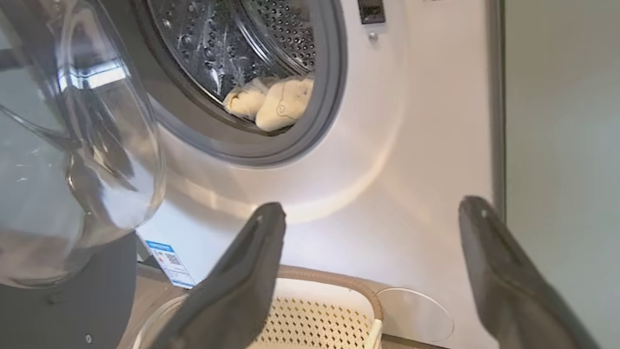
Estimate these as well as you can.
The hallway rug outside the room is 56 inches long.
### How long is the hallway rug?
56 inches

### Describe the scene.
A white front-loading washing machine stands with its round door open and a soft white item inside its metal drum. A light-coloured plastic basket sits on the floor in front of it. Two dark gripper fingers reach in from the bottom of the view.

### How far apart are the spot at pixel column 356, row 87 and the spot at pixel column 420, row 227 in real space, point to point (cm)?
16.9 cm

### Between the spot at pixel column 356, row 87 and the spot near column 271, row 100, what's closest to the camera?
The spot at pixel column 356, row 87

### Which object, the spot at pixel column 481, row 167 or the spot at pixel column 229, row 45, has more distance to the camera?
The spot at pixel column 229, row 45

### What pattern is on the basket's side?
Rows of small holes

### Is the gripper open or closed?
Open

